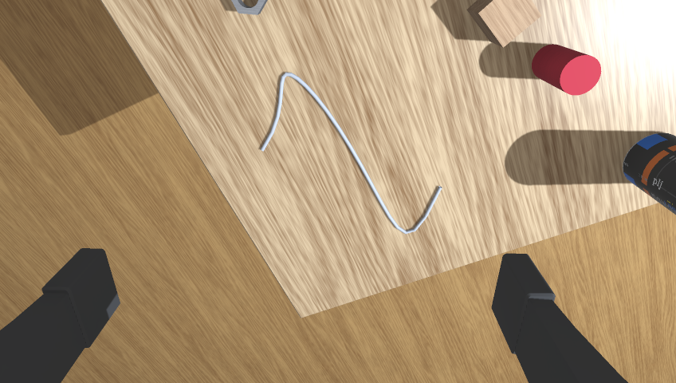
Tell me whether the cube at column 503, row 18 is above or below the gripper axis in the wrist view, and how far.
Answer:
Nudge it 0.047 meters up.
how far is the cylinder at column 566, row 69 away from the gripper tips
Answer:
approx 0.286 meters
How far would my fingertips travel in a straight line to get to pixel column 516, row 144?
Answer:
About 0.335 meters from pixel column 516, row 144.
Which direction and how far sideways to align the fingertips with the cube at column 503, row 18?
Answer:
0.128 meters to the right, roughly.
